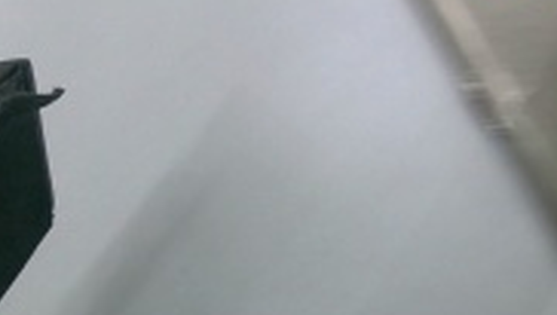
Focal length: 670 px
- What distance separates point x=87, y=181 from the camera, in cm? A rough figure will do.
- Somewhere near 13 cm.
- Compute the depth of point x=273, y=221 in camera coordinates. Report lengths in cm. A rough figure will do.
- Around 12 cm.
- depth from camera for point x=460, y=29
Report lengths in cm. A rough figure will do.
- Estimated at 13 cm.
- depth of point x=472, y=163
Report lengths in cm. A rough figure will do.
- 12 cm or so.
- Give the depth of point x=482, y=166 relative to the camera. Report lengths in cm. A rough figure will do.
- Approximately 12 cm.
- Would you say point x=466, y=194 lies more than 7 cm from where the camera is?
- yes
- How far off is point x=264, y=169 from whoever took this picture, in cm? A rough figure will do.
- 13 cm or so.
